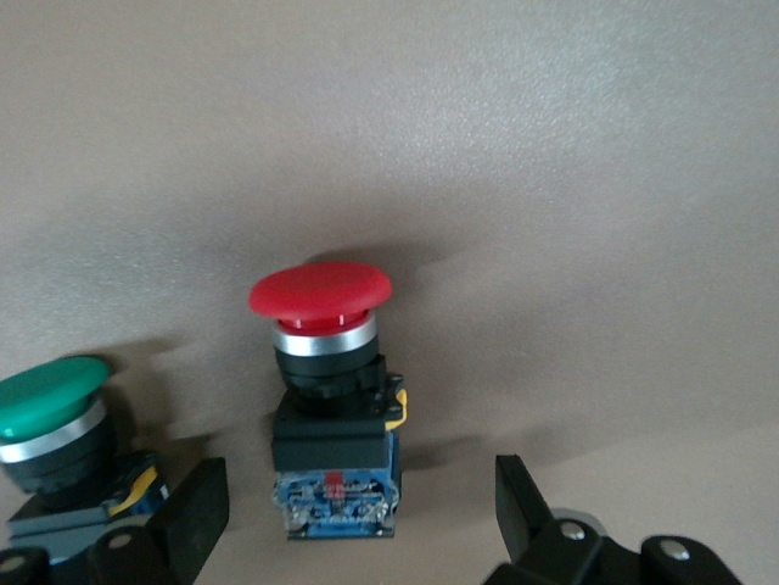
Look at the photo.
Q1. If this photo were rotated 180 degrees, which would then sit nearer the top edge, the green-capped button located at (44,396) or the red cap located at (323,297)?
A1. the green-capped button

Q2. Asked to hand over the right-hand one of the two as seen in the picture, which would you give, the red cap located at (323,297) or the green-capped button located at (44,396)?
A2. the red cap

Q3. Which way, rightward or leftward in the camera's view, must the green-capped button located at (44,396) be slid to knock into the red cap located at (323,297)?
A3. rightward

